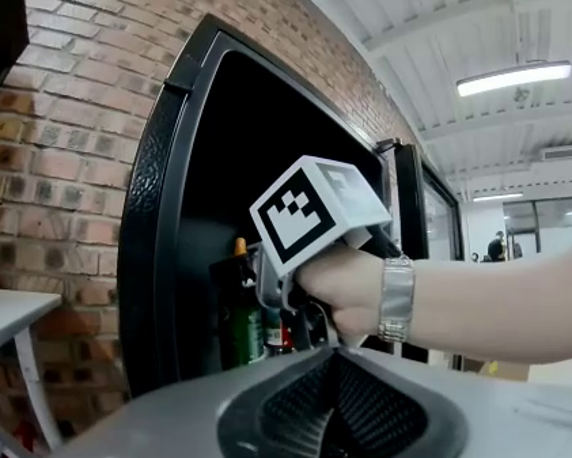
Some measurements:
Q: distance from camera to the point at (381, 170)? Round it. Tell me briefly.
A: The point at (381, 170) is at a depth of 36 centimeters.
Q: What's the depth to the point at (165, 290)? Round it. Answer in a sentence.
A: In camera coordinates, the point at (165, 290) has a depth of 12 centimeters.
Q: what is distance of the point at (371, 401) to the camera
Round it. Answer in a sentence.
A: The range from the camera to the point at (371, 401) is 6 centimeters.
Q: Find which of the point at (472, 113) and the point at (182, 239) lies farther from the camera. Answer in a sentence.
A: Of the point at (472, 113) and the point at (182, 239), the more distant from the viewpoint is the point at (472, 113).
